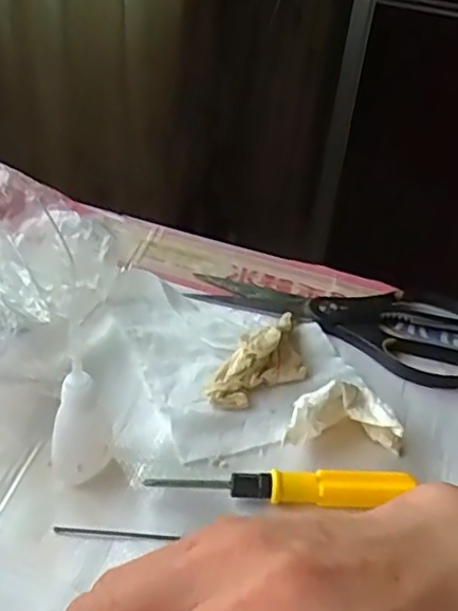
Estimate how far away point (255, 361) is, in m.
0.406
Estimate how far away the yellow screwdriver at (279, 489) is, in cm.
35.0
